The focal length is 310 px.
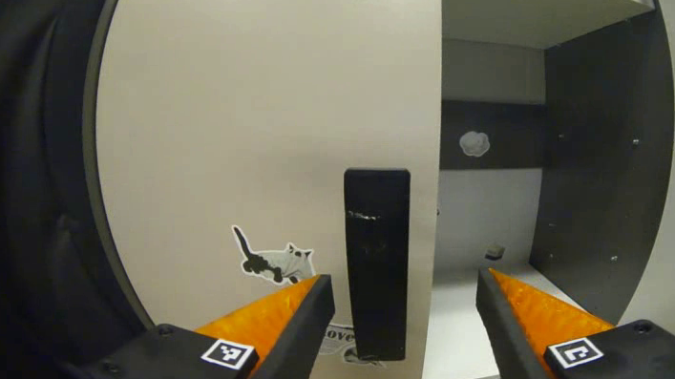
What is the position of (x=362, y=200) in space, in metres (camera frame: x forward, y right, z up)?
(0.134, 0.011, -0.006)

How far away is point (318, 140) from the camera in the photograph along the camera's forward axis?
0.165 meters

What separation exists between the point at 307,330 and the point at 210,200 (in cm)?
10.9

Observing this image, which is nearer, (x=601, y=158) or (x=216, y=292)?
(x=216, y=292)

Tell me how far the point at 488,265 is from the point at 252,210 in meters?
0.480

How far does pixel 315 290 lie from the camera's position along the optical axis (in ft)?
0.472

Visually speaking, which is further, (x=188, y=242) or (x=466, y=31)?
(x=466, y=31)

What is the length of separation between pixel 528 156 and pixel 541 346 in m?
0.447

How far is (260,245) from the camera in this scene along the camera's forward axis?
0.617ft

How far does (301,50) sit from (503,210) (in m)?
0.459

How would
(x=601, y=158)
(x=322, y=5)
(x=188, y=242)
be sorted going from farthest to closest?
(x=601, y=158) > (x=188, y=242) > (x=322, y=5)

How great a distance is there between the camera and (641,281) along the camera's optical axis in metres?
0.192

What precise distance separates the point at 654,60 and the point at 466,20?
0.235 meters

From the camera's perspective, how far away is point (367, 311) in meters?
0.152

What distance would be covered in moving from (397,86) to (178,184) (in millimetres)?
155

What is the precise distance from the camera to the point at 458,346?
309 mm

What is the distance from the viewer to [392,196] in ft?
0.432

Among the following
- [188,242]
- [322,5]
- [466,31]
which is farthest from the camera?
[466,31]

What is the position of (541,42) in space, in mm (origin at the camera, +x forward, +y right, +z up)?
(314, 288, 233)

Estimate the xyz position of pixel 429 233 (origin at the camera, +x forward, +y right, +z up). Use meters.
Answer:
(0.172, 0.052, -0.031)

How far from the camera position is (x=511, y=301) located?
0.110 m

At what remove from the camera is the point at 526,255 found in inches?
19.04

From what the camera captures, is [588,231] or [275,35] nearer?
[275,35]
